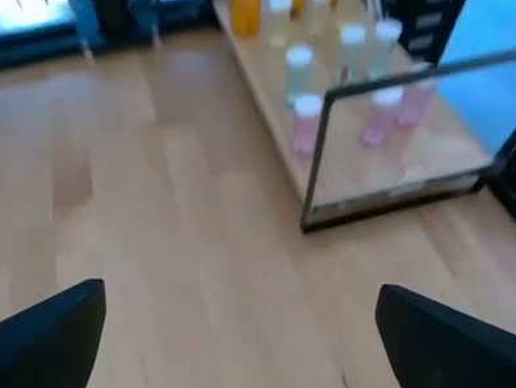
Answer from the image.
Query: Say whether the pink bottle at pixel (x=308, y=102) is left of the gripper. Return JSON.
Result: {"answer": false}
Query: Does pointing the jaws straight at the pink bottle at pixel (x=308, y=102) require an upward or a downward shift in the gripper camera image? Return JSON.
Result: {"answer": "up"}
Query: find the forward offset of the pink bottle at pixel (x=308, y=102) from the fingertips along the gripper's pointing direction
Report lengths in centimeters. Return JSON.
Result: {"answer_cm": 32.0}
